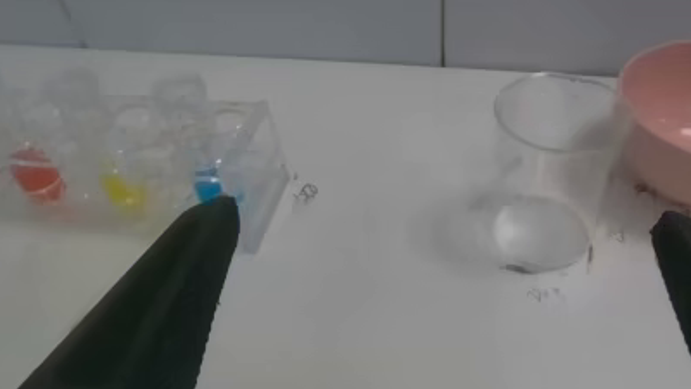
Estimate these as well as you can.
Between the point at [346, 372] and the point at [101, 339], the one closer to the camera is the point at [101, 339].
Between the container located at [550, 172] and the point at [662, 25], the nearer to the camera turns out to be the container located at [550, 172].
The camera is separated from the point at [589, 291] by 35 cm.
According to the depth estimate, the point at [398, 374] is 32 cm from the camera.
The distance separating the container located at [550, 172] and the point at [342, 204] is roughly 17 cm.
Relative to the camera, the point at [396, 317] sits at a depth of 35 cm.
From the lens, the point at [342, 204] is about 44 cm away.
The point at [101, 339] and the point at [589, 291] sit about 33 cm from each other.
